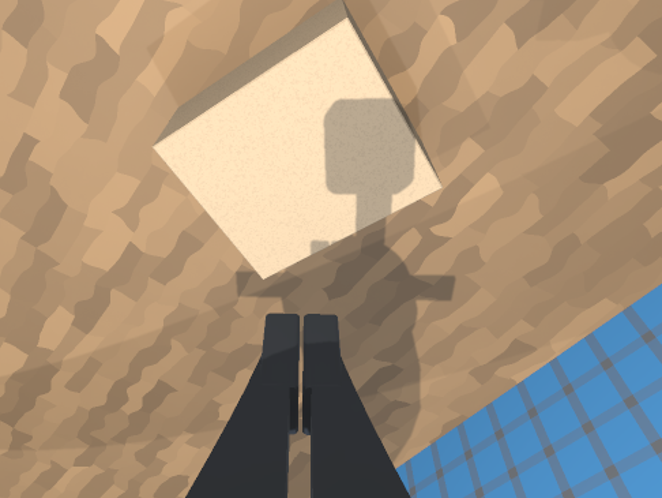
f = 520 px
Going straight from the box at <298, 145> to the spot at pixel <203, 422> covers 311 millimetres.
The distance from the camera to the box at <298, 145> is 258 millimetres.
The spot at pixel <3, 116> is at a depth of 306 millimetres.
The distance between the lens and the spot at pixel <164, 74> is 296 millimetres.
